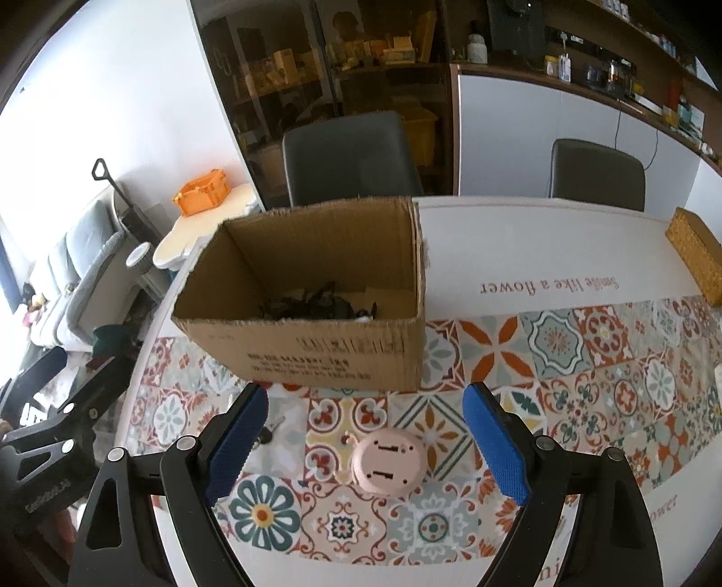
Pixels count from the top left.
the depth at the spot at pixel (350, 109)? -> The distance between the lens and the spot at pixel (350, 109) is 34.5 in.
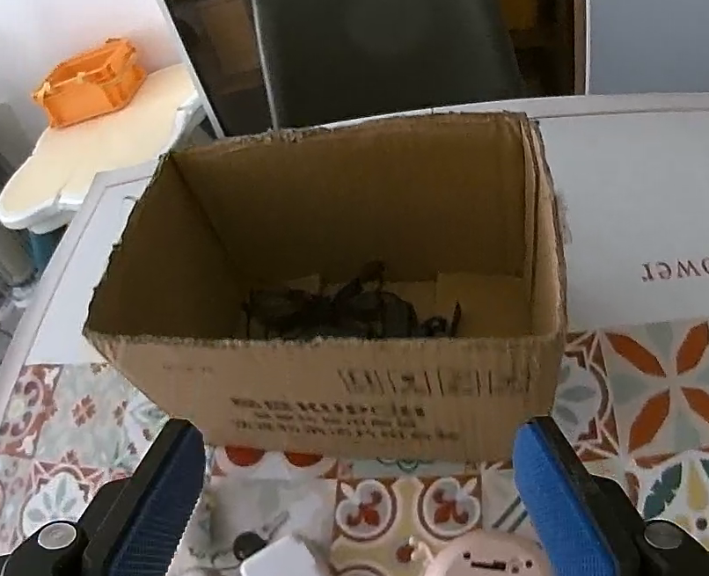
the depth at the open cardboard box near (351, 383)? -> The distance between the lens and the open cardboard box near (351, 383) is 9.5 in.
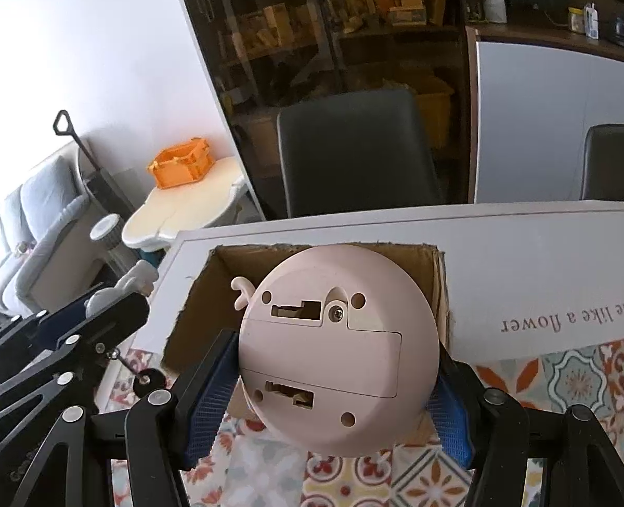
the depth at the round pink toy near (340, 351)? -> The distance between the lens and the round pink toy near (340, 351) is 3.4 in.
